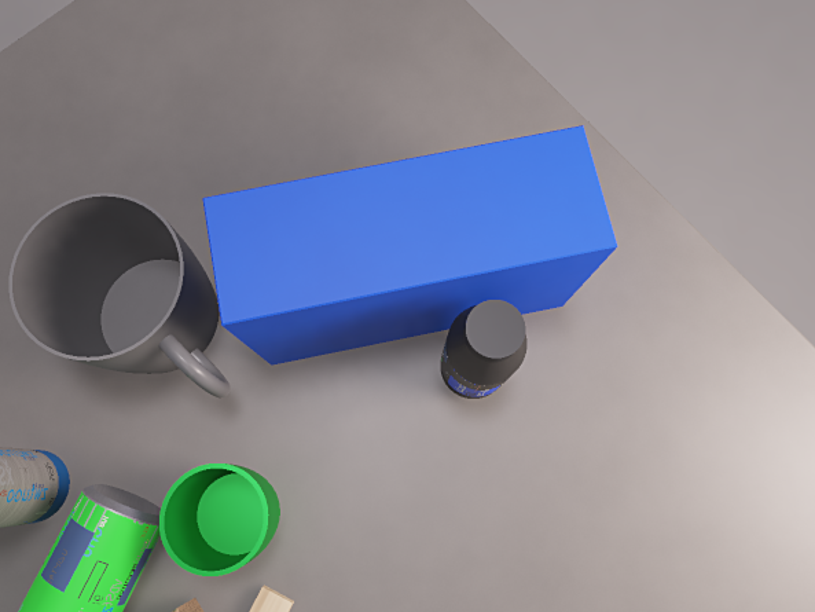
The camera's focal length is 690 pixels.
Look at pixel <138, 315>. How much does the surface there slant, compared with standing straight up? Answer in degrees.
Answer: 90°
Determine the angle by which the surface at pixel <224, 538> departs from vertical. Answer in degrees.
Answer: 90°
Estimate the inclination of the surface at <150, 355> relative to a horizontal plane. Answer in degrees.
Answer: 88°
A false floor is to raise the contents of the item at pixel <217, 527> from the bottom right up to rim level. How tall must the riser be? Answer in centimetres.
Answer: 5.3 cm
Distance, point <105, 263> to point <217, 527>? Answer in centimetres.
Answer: 18.6 cm
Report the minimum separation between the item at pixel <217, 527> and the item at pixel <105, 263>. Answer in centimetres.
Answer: 3.8 cm
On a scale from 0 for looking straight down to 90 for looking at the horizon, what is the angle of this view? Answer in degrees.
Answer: 14°
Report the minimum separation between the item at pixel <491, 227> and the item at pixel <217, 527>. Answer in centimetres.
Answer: 6.7 cm
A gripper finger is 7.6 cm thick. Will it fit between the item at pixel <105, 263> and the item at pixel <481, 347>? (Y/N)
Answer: Y
